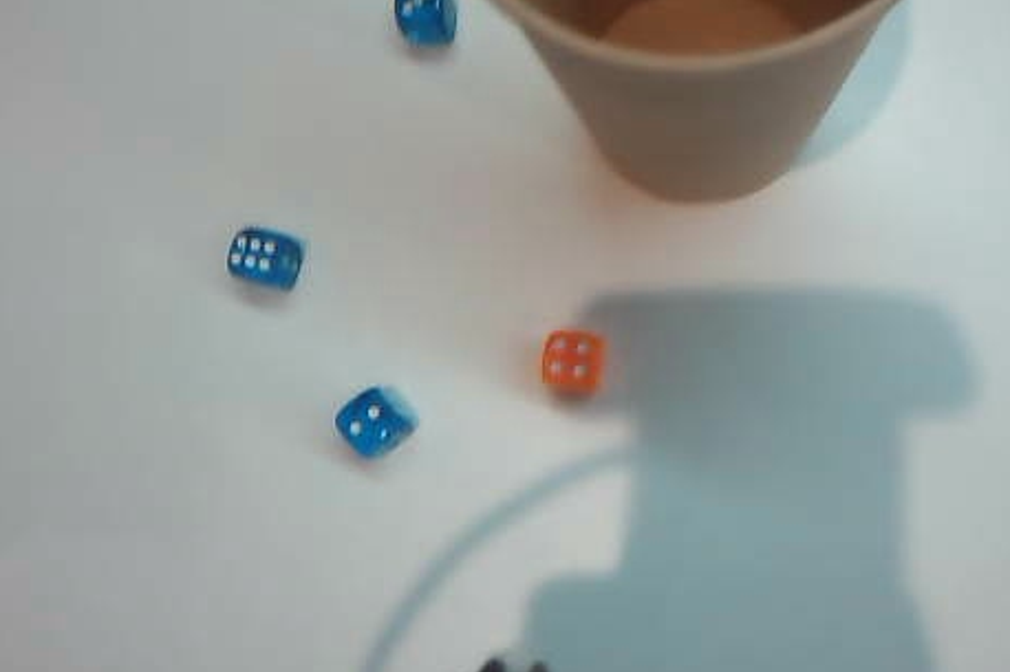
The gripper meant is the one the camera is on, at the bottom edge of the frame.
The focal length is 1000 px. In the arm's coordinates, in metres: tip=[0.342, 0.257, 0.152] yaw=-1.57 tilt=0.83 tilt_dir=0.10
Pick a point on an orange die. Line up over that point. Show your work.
Orange die: pixel (574, 360)
Spot straight below the gripper: (626, 610)
Offset right in the image ≈ -0.011 m
Offset up in the image ≈ 0.049 m
Image right, in the arm's axes = (cos(yaw), sin(yaw)) = (cos(-1.57), sin(-1.57)) = (0.001, -1.000)
Image up, in the arm's axes = (-sin(yaw), cos(yaw)) = (1.000, 0.001)
Move = offset right · image right + offset up · image up = -0.011 · (0.001, -1.000) + 0.049 · (1.000, 0.001) = (0.049, 0.011) m
New position = tip + move = (0.342, 0.257) + (0.049, 0.011) = (0.391, 0.268) m
Length of the move = √(0.049² + 0.011²) = 0.050 m
Already lined up (within 0.02 m)? 0.050 ≥ 0.02, so no
